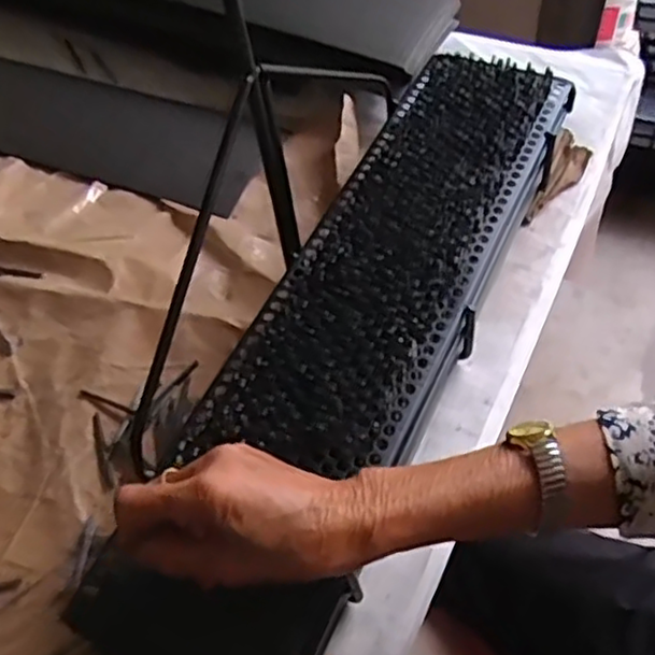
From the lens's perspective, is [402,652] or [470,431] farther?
[470,431]

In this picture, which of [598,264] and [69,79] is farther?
[598,264]

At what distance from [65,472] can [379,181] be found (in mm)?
339

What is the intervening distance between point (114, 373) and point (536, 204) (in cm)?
41.6

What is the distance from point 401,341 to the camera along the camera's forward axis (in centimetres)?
51.4

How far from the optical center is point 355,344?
1.674 ft

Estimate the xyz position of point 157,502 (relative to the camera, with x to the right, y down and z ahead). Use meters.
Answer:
(-0.086, 0.089, 0.371)

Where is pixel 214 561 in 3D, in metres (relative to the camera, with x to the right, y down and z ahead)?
(-0.059, 0.122, 0.379)

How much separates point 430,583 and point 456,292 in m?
0.21

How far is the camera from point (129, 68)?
0.90 metres

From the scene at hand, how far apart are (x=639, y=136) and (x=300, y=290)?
3.627ft

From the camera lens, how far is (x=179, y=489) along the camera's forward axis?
36.7cm

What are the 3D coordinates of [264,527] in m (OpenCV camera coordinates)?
(-0.032, 0.100, 0.365)

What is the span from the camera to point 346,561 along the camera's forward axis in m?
0.38

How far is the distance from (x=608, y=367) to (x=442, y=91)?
771mm

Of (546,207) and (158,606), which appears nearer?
(158,606)

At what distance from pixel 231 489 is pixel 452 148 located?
38.5cm

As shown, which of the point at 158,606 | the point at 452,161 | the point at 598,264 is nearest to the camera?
the point at 158,606

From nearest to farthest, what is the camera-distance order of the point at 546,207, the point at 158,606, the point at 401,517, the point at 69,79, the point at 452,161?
the point at 401,517
the point at 158,606
the point at 452,161
the point at 546,207
the point at 69,79

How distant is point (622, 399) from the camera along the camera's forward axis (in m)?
1.28

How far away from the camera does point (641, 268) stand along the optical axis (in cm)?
140.7

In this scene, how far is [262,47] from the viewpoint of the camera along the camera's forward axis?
2.573 ft

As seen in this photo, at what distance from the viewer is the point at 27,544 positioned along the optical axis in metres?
0.53
